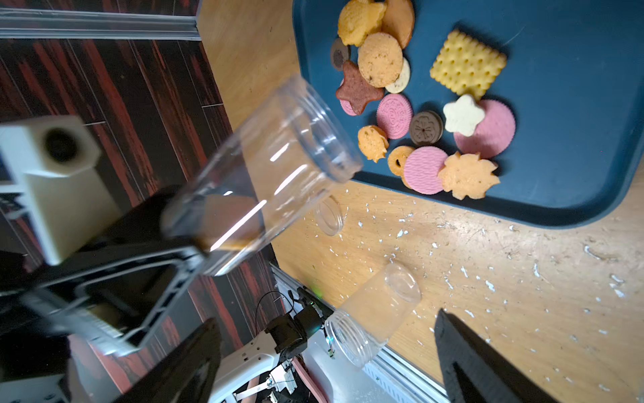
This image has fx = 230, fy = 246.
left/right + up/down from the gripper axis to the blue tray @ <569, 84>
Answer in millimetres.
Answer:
Move 149 millimetres right and 85 millimetres up.
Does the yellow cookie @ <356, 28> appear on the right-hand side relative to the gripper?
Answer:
Yes
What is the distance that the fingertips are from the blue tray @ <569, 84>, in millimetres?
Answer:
About 195 millimetres.
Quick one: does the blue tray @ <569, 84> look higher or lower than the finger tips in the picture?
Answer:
The blue tray @ <569, 84> is higher in the picture.
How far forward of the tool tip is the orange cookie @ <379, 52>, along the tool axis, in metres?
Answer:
0.185 metres ahead.
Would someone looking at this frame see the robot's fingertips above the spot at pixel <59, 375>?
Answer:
Yes.
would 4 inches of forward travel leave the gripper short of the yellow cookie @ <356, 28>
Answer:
Yes
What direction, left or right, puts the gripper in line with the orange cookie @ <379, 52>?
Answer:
Right, judging by the image.
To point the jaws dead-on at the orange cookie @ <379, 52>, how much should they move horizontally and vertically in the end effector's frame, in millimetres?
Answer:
Go 48 millimetres right and 109 millimetres up.
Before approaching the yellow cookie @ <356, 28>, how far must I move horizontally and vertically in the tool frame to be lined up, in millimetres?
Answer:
Shift 28 millimetres right and 129 millimetres up.
